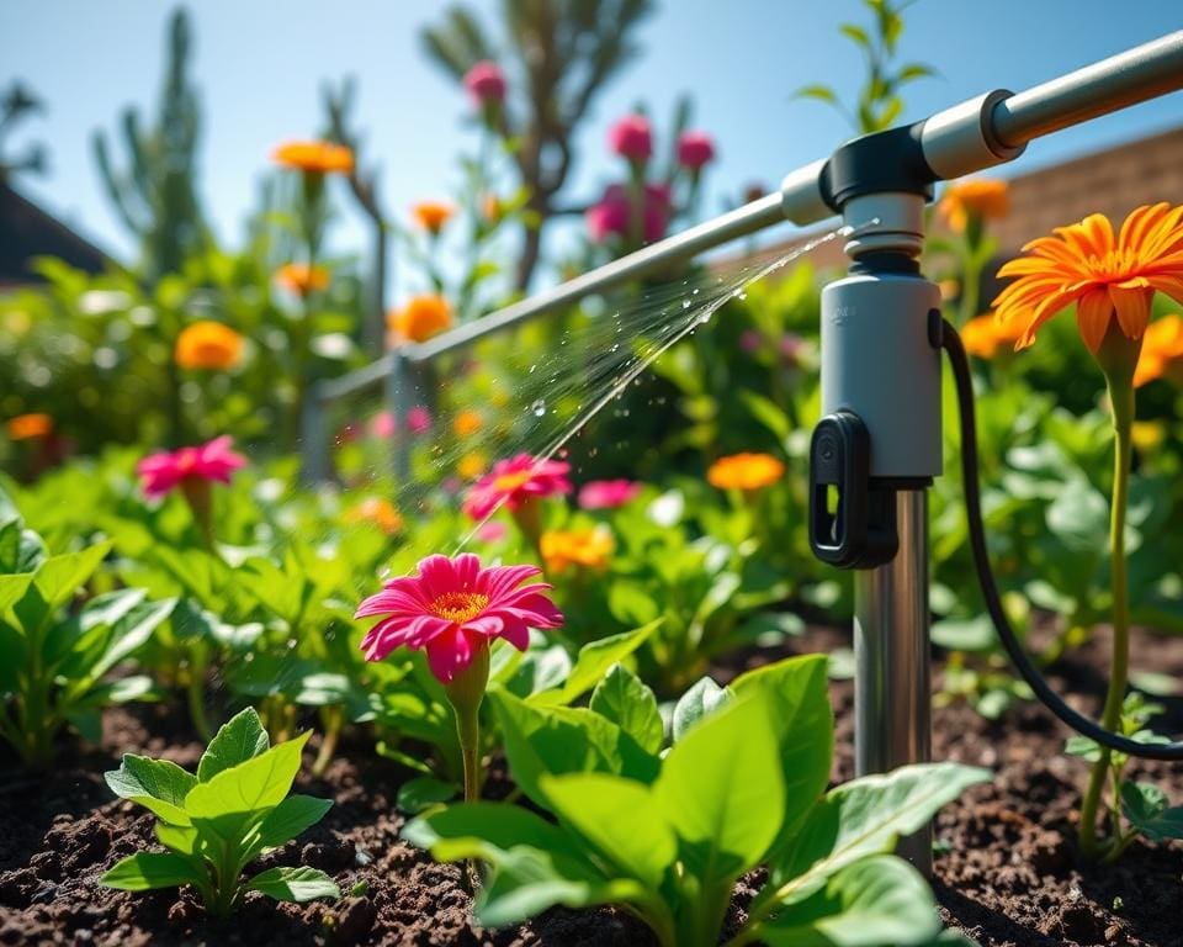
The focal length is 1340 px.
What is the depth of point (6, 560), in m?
0.67
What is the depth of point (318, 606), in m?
0.67
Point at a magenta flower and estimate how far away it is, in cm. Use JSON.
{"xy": [457, 612], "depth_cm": 51.0}
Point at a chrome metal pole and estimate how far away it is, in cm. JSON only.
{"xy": [895, 660], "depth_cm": 53.7}
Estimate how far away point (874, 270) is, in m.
0.52
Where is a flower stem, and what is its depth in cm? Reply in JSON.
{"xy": [1119, 614], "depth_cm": 55.8}
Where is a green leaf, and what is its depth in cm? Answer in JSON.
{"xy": [866, 820], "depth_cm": 45.6}
